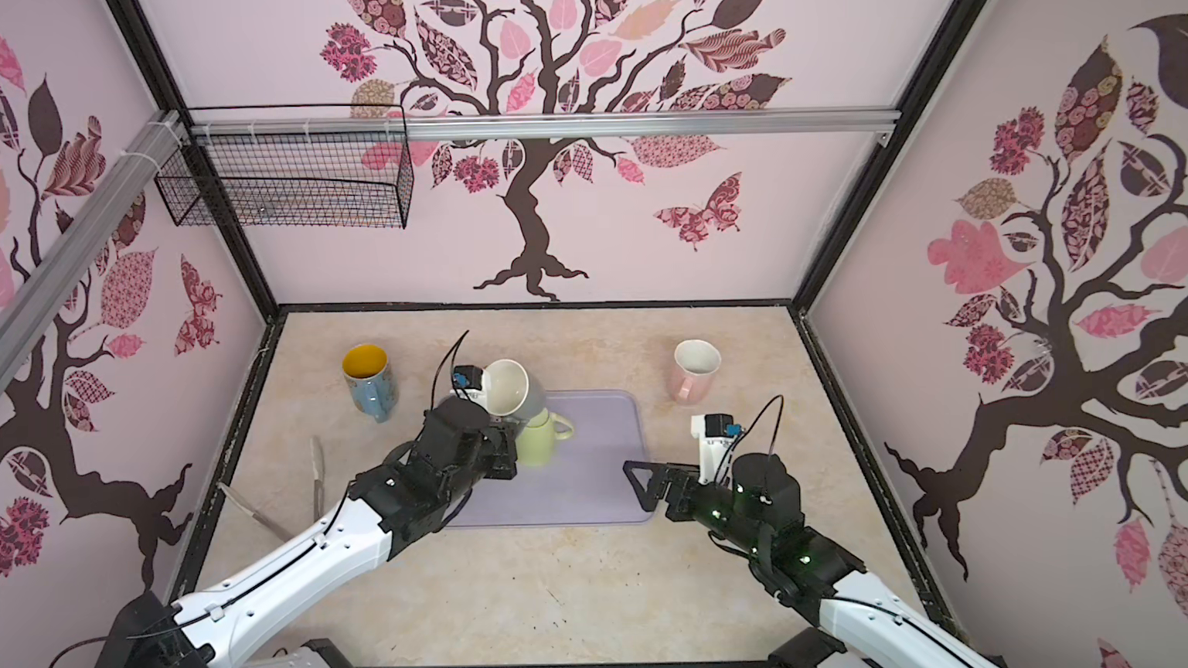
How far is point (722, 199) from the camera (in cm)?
110.2
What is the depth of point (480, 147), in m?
1.001
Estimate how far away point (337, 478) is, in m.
0.986
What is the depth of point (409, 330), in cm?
122.7
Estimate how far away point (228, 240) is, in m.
1.091
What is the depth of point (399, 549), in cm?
56.9
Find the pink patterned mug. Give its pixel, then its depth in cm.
(690, 376), 98.7 cm
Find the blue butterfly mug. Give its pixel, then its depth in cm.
(371, 383), 98.4 cm
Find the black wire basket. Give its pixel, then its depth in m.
(297, 166), 0.964 m
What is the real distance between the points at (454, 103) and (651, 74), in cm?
32.2
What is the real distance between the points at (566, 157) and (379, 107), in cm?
33.6
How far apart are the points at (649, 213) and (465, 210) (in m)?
0.367
